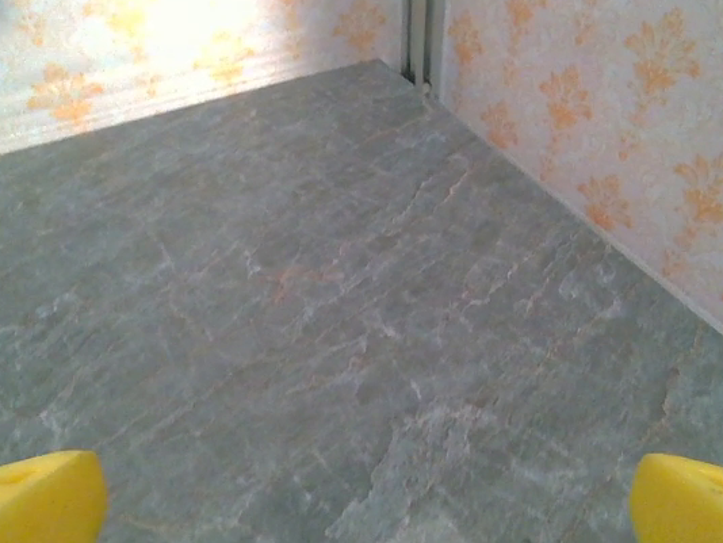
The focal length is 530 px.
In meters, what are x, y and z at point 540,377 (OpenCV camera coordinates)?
(0.097, 0.057, 0.285)

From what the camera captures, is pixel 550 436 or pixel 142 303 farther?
pixel 142 303

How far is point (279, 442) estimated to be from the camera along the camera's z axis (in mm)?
264

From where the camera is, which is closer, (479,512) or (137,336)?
(479,512)

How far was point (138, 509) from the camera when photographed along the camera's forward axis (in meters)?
0.243

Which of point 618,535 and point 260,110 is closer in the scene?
point 618,535

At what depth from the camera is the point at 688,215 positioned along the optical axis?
1.183 ft

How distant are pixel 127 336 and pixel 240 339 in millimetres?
69

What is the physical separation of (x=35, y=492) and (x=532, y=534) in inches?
8.39

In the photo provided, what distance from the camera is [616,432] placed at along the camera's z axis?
260mm

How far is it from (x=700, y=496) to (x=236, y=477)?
21.9cm

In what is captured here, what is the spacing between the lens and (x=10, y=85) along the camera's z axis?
1.432 ft

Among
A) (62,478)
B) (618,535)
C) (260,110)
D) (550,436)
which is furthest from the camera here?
(260,110)

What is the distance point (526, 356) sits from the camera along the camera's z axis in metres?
0.294

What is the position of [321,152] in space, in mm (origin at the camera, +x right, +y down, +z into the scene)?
(-33, -100, 445)

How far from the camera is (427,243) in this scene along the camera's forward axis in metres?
0.363

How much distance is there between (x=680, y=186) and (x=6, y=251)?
47.3 centimetres

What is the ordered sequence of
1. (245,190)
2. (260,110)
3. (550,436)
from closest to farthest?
(550,436), (245,190), (260,110)

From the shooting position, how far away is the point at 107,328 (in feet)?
1.051

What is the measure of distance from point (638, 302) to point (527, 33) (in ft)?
0.825

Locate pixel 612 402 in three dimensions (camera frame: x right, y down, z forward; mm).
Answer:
(131, 68, 272)

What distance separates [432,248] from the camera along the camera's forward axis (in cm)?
35.9

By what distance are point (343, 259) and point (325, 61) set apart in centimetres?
28.6
